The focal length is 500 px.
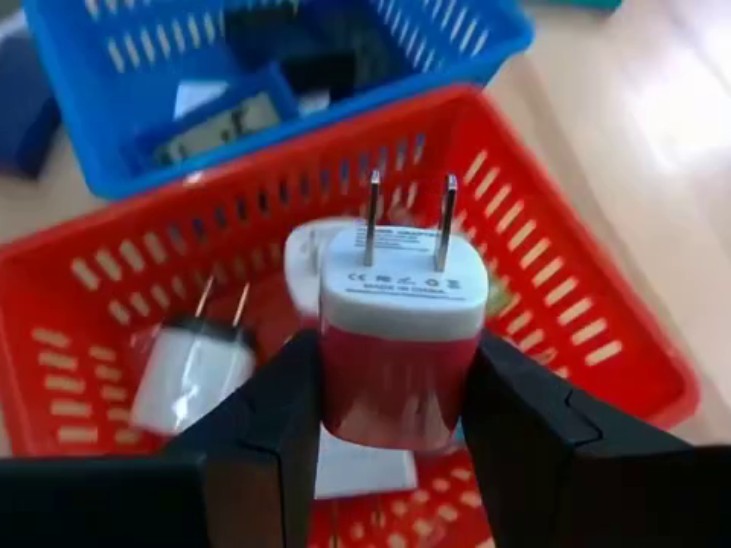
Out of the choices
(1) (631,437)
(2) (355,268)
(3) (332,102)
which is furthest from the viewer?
(3) (332,102)

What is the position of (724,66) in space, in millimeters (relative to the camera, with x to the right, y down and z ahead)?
(184, -107, 257)

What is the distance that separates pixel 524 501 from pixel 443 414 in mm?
22

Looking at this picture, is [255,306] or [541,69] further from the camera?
[541,69]

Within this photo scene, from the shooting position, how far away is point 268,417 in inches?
2.60

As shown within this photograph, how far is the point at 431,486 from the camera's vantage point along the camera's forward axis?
14.3 centimetres

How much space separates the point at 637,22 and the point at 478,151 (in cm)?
17.7

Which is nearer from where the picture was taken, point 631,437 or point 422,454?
point 631,437

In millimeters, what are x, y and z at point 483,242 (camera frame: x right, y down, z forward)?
(41, -11, 176)

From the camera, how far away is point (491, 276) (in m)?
0.167

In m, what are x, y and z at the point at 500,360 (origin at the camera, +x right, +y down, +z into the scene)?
(0.024, 0.015, 0.087)

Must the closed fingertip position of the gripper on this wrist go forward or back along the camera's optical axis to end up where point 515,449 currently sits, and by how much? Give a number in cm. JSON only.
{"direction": "back", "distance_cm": 3.4}

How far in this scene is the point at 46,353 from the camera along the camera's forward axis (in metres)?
0.128

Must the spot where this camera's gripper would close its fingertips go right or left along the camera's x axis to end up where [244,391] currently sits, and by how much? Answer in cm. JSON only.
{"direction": "left", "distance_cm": 2.6}

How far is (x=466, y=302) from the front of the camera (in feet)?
0.265

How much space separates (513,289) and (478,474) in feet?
0.290

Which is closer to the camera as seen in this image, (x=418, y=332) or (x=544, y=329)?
(x=418, y=332)

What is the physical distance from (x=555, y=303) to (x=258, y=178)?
9.8cm

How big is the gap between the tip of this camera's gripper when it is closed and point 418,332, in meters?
0.030

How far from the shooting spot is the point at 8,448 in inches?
6.24

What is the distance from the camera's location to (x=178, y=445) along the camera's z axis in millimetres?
60

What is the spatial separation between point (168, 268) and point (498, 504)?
0.120m

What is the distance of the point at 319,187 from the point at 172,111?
0.093m

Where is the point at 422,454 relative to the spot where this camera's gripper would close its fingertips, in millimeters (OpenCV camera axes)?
(10, 37, 42)

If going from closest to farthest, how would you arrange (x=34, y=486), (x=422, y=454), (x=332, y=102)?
(x=34, y=486)
(x=422, y=454)
(x=332, y=102)

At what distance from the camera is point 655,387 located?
129 millimetres

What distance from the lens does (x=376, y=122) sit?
0.152m
